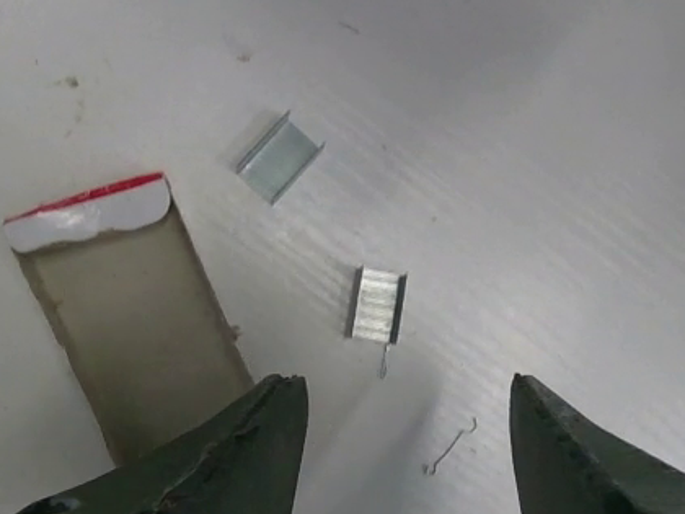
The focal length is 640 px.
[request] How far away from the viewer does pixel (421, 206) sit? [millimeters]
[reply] About 180 mm.
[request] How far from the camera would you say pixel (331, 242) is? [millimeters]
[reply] It's roughly 175 mm from the lens.
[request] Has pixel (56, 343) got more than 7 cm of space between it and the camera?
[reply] Yes
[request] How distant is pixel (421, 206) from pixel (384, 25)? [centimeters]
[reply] Looks like 5.1 cm.
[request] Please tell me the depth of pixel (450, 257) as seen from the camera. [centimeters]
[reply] Maybe 18.0 cm.
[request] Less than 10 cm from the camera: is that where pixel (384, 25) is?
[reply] No
